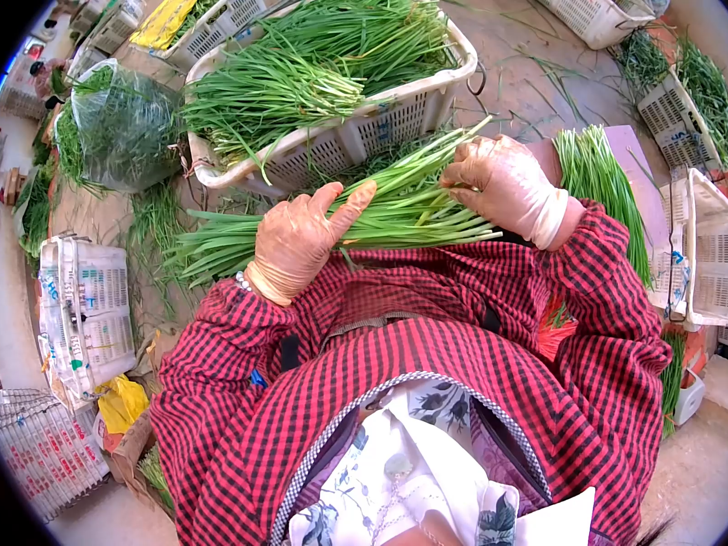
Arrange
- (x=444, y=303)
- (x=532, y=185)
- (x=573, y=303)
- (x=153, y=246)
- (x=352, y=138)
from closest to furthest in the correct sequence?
(x=532, y=185) → (x=573, y=303) → (x=444, y=303) → (x=352, y=138) → (x=153, y=246)

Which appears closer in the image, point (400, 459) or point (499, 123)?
point (400, 459)

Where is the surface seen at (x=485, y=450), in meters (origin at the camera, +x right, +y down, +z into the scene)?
(0.080, 0.122, 0.149)

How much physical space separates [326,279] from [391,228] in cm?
23.5

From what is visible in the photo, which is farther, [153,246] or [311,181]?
[153,246]

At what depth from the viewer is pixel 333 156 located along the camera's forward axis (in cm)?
66.9

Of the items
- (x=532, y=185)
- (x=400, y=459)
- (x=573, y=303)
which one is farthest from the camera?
(x=573, y=303)

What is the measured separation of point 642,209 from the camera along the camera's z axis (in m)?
0.418

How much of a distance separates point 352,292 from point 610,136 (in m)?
0.737

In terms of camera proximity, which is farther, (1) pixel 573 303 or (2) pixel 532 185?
(1) pixel 573 303

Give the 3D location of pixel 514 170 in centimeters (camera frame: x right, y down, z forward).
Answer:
(14.1, -9.7, 22.3)

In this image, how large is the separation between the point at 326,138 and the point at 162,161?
73.1 cm

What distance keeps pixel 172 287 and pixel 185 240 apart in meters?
0.789

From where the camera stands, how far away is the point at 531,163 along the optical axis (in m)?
0.225

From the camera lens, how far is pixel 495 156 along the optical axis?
228mm

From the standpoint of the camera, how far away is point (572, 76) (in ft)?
2.160

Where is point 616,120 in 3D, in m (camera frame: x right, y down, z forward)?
(1.010, -0.621, 0.645)

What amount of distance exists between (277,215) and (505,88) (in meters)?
0.937

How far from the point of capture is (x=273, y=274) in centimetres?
29.7

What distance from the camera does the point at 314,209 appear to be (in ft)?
0.922

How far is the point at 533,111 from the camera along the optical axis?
71.7 cm

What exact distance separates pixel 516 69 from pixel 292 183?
0.889 m

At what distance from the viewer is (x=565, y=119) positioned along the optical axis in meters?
0.695
